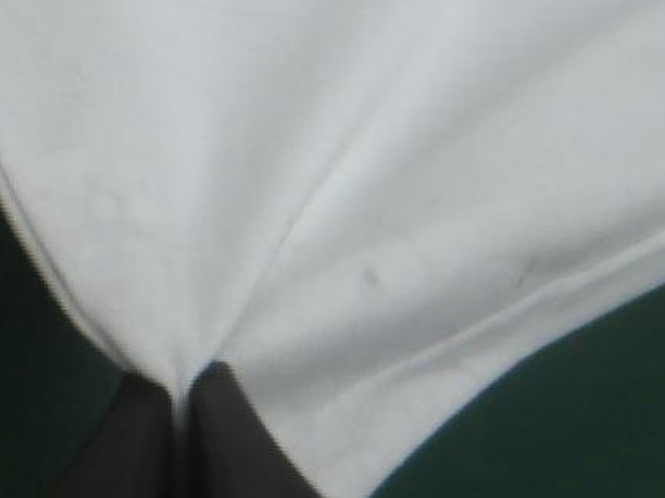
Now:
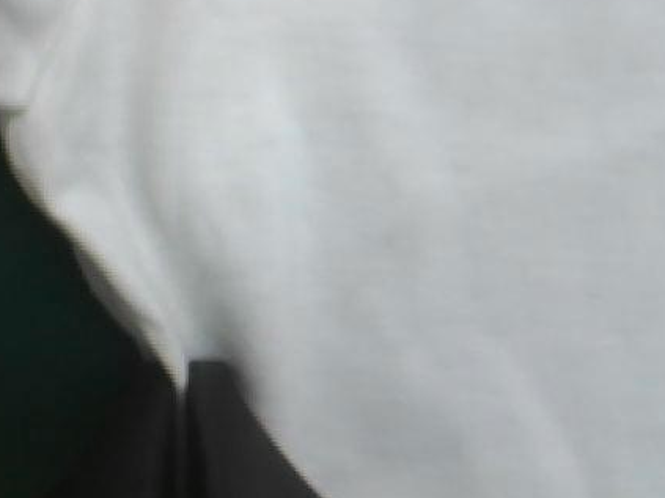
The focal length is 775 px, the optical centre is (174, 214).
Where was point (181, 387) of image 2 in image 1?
on the gripper
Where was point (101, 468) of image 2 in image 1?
on the gripper
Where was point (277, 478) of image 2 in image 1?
on the gripper
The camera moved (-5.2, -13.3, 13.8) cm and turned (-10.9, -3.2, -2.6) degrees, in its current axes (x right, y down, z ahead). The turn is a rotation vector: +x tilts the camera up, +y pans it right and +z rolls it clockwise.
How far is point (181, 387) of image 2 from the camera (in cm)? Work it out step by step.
Same point in image 1: it moves with the camera, so can't triangulate
Depth ≈ 10.7 cm
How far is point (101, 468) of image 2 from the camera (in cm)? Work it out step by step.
Same point in image 1: it moves with the camera, so can't triangulate
Depth ≈ 8.6 cm
